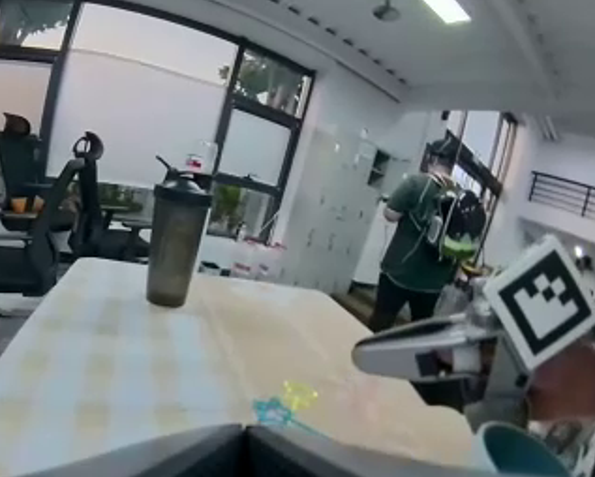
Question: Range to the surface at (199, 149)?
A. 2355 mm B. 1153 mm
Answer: A

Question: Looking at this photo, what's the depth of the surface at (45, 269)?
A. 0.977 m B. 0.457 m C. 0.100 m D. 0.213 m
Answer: A

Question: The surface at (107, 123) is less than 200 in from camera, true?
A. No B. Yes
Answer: B

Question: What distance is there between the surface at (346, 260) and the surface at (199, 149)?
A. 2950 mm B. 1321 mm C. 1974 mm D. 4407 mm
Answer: C

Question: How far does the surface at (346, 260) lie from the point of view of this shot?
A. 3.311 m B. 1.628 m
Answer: A

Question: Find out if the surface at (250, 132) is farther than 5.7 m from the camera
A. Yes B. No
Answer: B

